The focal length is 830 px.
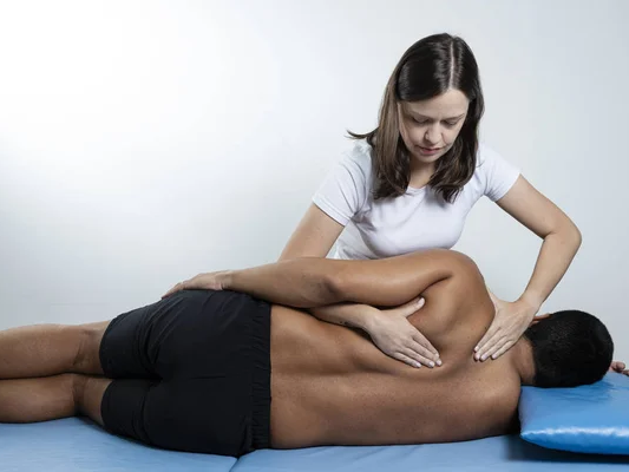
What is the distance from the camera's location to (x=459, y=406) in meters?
2.01

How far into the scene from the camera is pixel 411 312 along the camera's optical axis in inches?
79.0

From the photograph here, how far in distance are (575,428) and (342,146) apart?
1915 mm

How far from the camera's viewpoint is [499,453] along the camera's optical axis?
1958mm

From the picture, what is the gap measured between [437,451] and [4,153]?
278 centimetres

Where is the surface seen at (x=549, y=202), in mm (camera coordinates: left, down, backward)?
(-701, -100, -2470)

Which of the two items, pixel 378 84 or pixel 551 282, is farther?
pixel 378 84

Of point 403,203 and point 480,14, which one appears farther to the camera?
point 480,14

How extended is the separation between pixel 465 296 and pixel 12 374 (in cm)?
121

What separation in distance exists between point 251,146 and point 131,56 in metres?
0.72

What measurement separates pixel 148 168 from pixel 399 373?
2145 mm

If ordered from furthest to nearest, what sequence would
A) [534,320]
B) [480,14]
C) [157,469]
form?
[480,14] > [534,320] > [157,469]

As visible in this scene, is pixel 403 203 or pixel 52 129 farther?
pixel 52 129

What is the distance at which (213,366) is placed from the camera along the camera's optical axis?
2.01m

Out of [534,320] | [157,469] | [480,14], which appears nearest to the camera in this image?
[157,469]

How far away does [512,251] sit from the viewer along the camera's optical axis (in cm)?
353

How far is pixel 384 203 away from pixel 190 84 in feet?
5.30

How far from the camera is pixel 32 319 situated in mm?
3854

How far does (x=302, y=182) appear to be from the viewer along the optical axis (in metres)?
3.58

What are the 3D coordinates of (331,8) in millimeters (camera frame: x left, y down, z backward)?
(-71, -976, -3566)

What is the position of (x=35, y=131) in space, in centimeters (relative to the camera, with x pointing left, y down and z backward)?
(131, -49, -391)

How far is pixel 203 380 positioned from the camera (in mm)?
2002

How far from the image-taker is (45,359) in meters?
2.22
